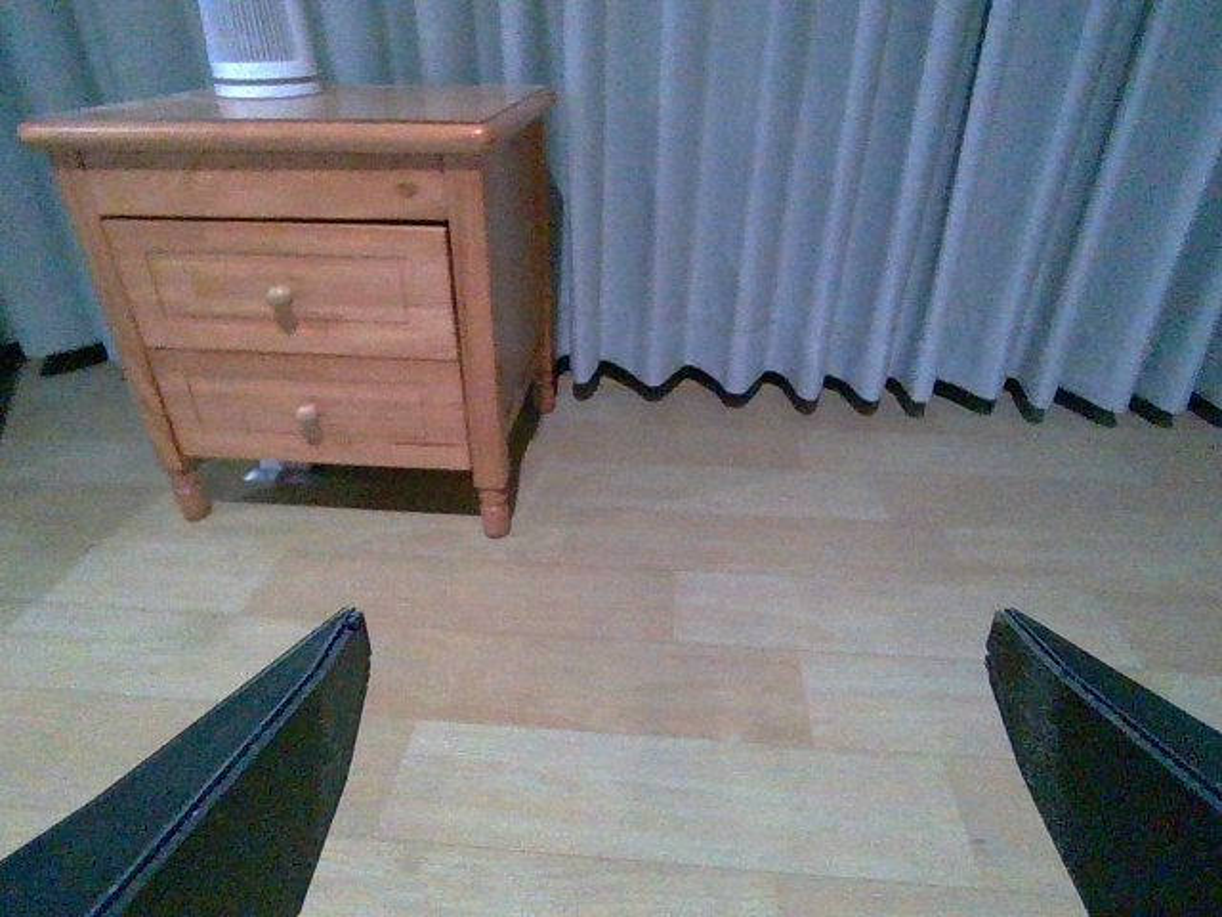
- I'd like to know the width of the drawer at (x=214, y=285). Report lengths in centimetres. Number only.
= 13.9
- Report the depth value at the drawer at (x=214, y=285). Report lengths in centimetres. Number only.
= 80.8
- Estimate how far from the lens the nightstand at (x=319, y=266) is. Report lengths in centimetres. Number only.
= 79.3
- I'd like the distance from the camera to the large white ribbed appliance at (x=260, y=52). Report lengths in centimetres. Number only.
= 86.1
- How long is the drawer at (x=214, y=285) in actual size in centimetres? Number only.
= 35.9
